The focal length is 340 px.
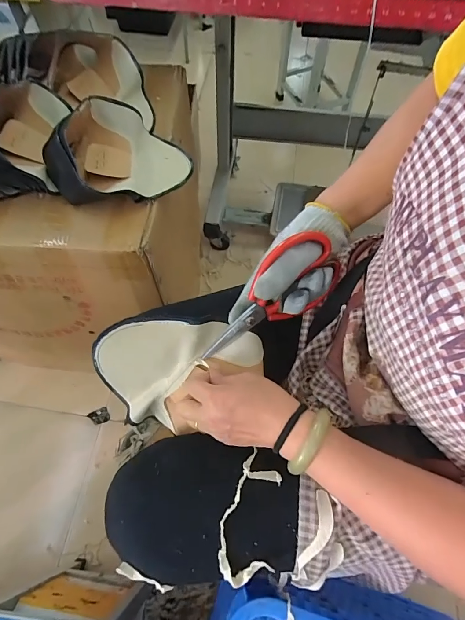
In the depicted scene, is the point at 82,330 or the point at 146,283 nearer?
the point at 146,283

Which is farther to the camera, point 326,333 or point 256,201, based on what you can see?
point 256,201

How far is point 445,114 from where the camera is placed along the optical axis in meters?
0.24

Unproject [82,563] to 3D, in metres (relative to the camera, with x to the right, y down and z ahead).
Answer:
(-0.384, 0.648, 0.792)

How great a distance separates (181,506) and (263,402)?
127 mm

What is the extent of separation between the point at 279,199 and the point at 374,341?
1023mm

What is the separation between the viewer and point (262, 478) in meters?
0.33

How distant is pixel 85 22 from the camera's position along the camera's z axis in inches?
39.51

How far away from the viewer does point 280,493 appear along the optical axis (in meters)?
0.32

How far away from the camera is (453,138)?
22.9 cm

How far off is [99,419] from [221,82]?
1094 millimetres

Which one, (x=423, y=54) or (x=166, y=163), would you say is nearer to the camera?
(x=166, y=163)

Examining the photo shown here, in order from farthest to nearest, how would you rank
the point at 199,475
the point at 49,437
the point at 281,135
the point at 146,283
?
the point at 281,135 > the point at 49,437 > the point at 146,283 > the point at 199,475

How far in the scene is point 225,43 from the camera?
98.8 centimetres

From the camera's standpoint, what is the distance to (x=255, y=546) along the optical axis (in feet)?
1.00

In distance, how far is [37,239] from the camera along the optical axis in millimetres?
528

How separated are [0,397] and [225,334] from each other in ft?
3.16

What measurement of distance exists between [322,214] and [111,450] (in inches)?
34.55

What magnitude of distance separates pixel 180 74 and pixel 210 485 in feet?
2.63

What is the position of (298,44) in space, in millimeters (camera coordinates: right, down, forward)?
(301, -1232, 1743)

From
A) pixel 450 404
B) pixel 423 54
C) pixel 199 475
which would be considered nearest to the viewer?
pixel 450 404

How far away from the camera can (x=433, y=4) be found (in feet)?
2.02

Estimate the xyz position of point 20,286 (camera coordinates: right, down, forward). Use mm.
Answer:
(-391, -38, 611)
